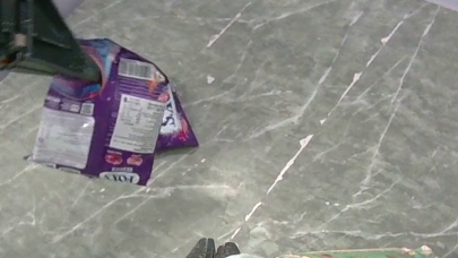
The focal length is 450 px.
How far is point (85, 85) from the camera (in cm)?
43.6
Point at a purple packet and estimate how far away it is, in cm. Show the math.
Location: (104, 130)
Opposite edges: (106, 178), (139, 55)
Apparent span = √((139 - 106)² + (178 - 55)²) = 127 px
True span ≈ 13.4 cm
Distance from the camera = focal length · true span / apparent span = 450 · 13.4 / 127 = 47.5 cm
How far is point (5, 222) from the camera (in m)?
0.618
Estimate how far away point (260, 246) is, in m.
0.527
